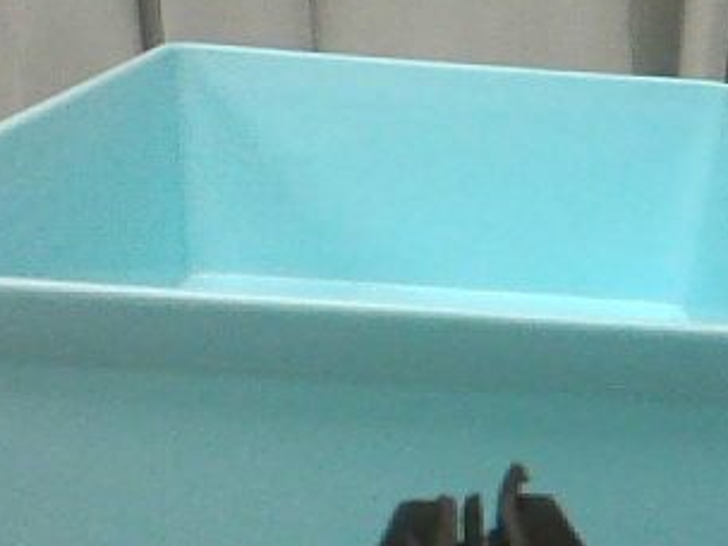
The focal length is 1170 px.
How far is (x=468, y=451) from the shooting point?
20.7 cm

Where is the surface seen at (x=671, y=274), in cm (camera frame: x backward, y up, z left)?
(-50.4, 0.0, -13.4)

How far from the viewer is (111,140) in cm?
40.7

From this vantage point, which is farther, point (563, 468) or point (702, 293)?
point (702, 293)

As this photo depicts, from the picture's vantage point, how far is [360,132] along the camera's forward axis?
19.65 inches

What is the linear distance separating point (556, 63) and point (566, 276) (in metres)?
0.19

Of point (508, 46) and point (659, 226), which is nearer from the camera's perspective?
point (659, 226)

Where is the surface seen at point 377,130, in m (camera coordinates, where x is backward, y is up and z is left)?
(-0.499, 0.060, -0.006)

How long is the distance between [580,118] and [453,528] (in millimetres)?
396

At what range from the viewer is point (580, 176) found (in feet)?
1.63

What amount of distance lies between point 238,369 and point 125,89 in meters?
0.24

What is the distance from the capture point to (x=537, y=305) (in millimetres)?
505

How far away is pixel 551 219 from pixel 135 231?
0.580 feet

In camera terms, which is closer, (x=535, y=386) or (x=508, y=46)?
(x=535, y=386)

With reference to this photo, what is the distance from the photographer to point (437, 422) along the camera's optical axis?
0.20 metres

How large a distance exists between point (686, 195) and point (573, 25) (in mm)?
193

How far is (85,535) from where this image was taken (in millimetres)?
221

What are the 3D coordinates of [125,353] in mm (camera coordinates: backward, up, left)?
(-205, -14, 40)

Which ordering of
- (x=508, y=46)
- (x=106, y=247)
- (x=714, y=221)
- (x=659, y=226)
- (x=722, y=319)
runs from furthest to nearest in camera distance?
(x=508, y=46) → (x=659, y=226) → (x=714, y=221) → (x=722, y=319) → (x=106, y=247)

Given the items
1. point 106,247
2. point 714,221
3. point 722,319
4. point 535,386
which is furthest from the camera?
point 714,221

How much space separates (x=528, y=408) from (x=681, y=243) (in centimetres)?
31.8

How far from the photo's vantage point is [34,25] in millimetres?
670

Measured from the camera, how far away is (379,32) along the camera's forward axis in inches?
27.00
